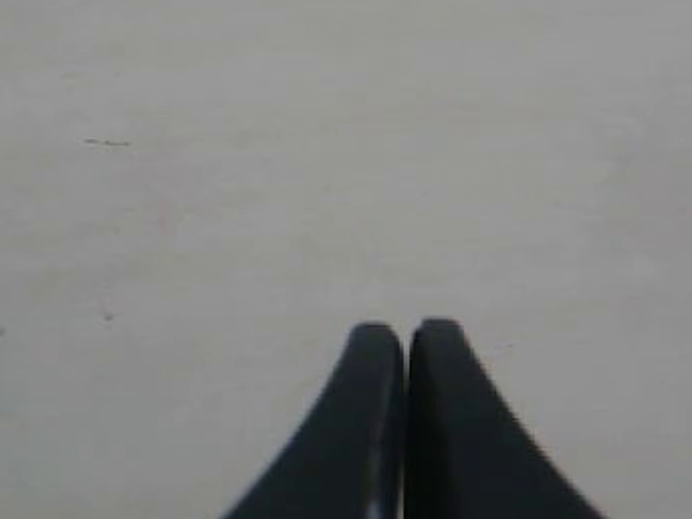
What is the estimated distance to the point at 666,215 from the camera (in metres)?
0.393

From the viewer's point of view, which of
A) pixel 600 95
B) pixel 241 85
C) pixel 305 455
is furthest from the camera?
pixel 241 85

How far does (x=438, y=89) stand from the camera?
47.9cm

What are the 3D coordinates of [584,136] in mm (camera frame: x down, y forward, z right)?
(-55, 439, 107)

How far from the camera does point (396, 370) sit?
10.5cm

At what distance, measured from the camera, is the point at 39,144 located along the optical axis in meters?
0.481

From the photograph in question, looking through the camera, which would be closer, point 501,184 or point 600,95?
point 501,184

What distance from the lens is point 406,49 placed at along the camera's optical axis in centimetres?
51.2

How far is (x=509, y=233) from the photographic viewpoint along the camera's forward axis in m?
0.396

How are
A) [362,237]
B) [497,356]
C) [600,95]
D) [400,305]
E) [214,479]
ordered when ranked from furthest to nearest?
[600,95] → [362,237] → [400,305] → [497,356] → [214,479]

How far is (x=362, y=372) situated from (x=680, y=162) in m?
0.347

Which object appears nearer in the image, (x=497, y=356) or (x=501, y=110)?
(x=497, y=356)

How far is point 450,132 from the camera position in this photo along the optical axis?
451 mm

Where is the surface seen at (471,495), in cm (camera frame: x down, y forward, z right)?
(1.9, 8.2, 1.0)

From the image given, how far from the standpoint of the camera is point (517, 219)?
401mm

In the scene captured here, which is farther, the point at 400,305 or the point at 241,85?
the point at 241,85

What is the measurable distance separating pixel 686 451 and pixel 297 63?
28.7cm

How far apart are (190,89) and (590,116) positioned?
7.88 inches

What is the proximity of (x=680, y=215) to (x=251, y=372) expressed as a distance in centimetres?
17.9

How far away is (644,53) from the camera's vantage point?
48.4 centimetres

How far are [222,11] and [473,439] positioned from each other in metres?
0.505

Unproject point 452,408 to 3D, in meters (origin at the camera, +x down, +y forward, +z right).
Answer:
(0.014, 0.097, 0.010)

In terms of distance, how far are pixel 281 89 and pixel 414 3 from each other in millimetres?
107
